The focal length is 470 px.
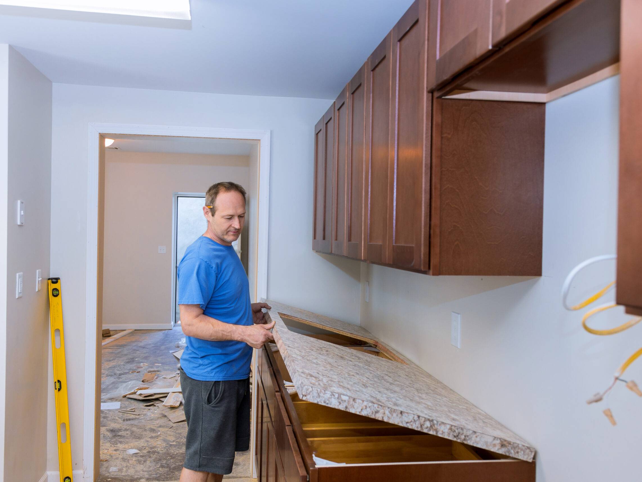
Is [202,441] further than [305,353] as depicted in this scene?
Yes

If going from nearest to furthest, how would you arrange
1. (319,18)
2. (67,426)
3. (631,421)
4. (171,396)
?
(631,421)
(319,18)
(67,426)
(171,396)

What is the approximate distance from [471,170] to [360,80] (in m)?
0.86

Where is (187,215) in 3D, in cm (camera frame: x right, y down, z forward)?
(-211, -40, 730)

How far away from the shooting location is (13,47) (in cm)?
227

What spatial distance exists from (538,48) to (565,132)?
389 mm

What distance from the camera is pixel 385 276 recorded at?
2687mm

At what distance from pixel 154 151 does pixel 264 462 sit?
5414 millimetres

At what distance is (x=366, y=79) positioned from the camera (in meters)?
1.81

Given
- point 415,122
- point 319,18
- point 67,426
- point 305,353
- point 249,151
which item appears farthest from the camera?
point 249,151

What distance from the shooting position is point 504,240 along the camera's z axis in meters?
1.25

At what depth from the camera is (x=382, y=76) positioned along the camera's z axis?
5.29 ft

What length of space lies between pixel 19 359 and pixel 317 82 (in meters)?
2.24

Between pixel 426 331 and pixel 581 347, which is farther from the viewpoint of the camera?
pixel 426 331

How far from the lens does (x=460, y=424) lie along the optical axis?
1.29 meters

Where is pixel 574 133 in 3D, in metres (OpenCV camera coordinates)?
(0.63, -0.27, 1.17)

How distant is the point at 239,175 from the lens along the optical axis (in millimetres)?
6744

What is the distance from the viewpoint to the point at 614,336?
1046 mm

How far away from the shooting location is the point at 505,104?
1.22 meters

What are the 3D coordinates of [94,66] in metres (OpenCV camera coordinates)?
(-1.23, -0.95, 2.50)

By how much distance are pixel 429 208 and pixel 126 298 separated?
6463mm

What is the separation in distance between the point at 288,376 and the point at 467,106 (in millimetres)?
1550

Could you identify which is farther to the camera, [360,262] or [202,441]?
[360,262]
